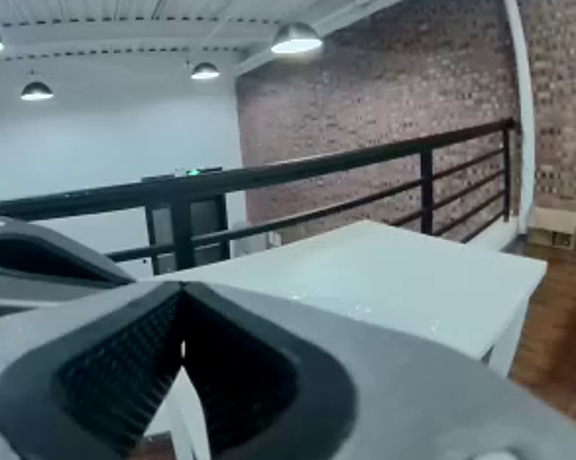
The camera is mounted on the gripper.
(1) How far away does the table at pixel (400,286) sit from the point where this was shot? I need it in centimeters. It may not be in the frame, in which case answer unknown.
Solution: 70.4 centimeters
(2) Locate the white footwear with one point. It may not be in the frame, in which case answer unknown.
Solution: unknown
